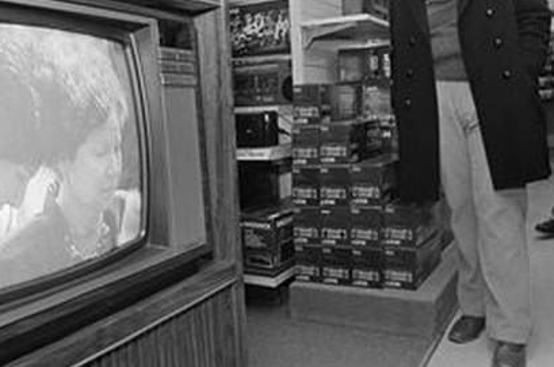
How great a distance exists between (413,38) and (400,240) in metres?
0.80

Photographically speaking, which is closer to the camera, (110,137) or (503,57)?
(110,137)

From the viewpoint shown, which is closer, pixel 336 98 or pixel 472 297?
pixel 472 297

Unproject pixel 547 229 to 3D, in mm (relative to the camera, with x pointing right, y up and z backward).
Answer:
(1620, -269, -3447)

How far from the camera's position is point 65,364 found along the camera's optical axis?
0.72 m

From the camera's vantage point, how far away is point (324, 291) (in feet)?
7.71

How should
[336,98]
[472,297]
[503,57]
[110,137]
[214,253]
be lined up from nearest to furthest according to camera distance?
[110,137] → [214,253] → [503,57] → [472,297] → [336,98]

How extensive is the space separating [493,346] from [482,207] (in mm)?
529

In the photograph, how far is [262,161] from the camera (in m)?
2.74

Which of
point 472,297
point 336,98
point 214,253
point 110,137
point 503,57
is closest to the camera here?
point 110,137

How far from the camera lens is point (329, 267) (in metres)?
2.40

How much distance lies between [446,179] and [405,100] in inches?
11.6

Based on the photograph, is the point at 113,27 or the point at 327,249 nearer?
the point at 113,27

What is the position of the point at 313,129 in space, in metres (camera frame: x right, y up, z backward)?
(0.15, 0.23, -2.38)

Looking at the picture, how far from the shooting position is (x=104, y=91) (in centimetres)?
81

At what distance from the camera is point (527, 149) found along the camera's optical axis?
5.55 feet

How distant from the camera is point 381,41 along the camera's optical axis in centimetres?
315

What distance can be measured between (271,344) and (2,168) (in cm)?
164

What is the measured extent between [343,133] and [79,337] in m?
1.71

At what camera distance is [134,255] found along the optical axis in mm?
870

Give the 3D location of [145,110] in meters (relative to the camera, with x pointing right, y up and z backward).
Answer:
(-0.20, 0.11, -0.85)

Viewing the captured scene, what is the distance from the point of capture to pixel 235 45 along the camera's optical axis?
288 cm

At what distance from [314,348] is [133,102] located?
1498mm
